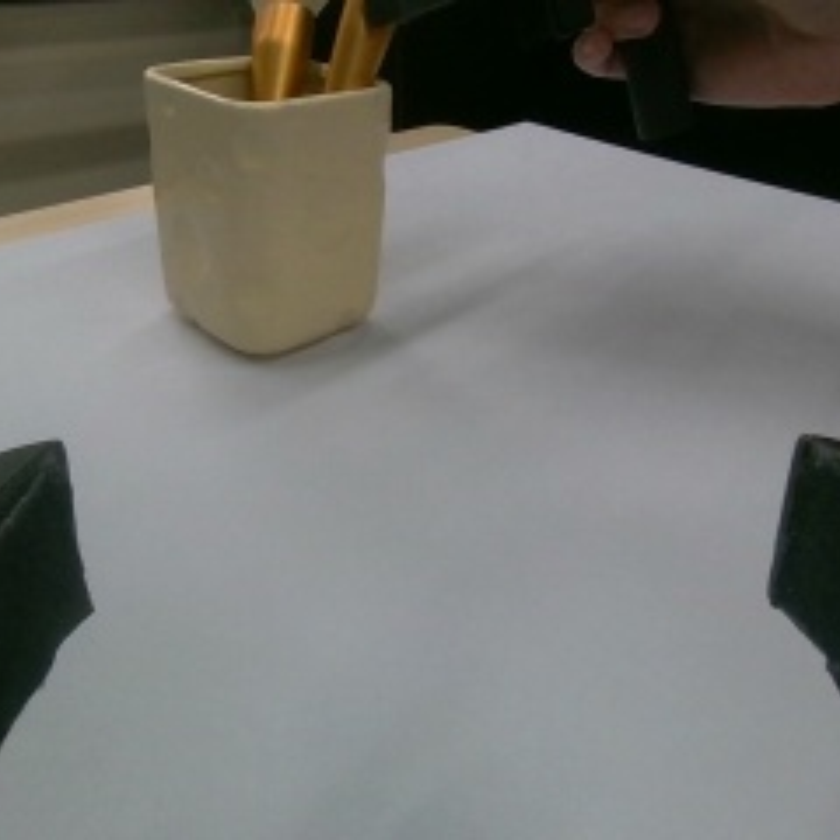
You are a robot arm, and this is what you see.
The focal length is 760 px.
The camera is separated from the cream square cup by 281 mm.
The cream square cup is roughly 97 mm across.
